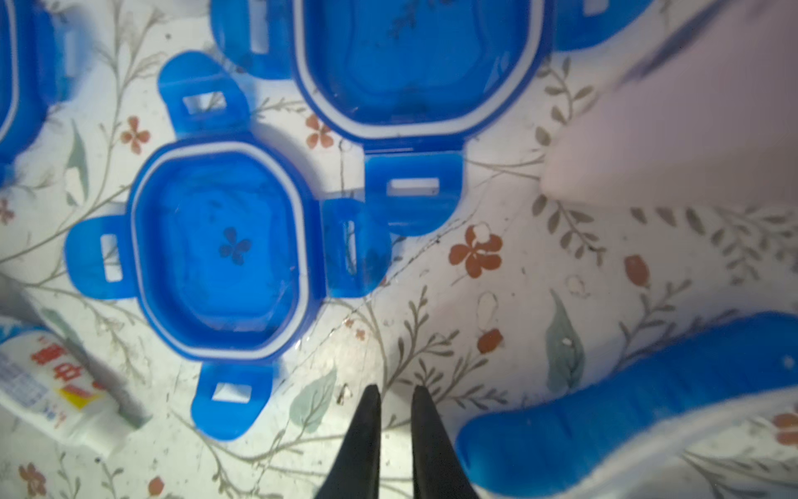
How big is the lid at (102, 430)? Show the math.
True span ≈ 1.6 cm
Edges: (90, 420), (120, 446)
Apparent span = √((120 − 90)² + (446 − 420)²) = 40 px
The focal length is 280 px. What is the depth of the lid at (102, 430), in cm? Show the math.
Depth = focal length × true span / apparent span = 280 × 1.6 / 40 = 11.2 cm
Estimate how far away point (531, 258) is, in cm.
9.2
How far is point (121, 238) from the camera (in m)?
0.12
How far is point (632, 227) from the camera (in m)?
0.09
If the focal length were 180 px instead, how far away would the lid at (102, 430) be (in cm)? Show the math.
Depth = focal length × true span / apparent span = 180 × 1.6 / 40 = 7.2 cm
